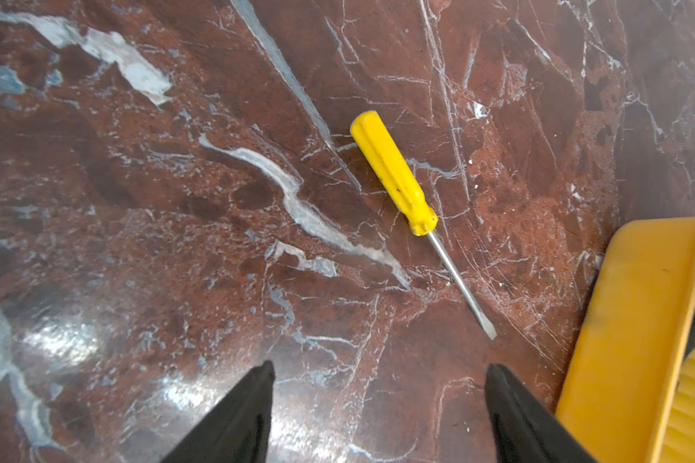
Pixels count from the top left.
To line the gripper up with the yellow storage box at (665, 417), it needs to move 165 mm to the right.
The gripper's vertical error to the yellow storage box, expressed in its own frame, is 87 mm down.
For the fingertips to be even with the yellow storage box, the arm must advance 40 mm.
